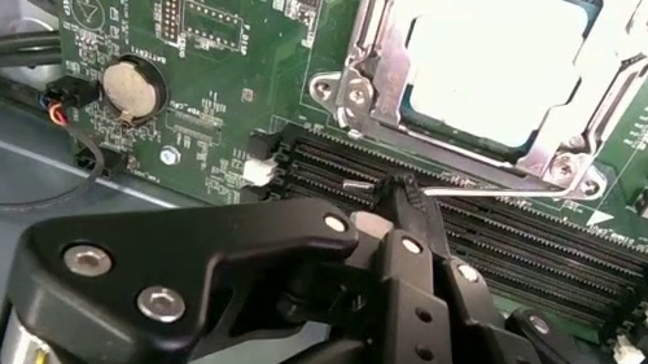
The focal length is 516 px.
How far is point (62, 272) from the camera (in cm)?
7.0
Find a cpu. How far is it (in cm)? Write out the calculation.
Location: (500, 53)
Edges: (417, 27), (571, 88)
Apparent size = √((571 - 417)² + (88 - 27)²) = 166 px
Physical size ≈ 4.8 cm
Depth = focal length × physical size / apparent size = 516 × 4.8 / 166 = 14.9 cm
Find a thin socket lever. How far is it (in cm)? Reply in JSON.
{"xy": [511, 192], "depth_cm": 17.7}
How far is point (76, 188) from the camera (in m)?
0.192
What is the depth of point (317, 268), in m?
0.110
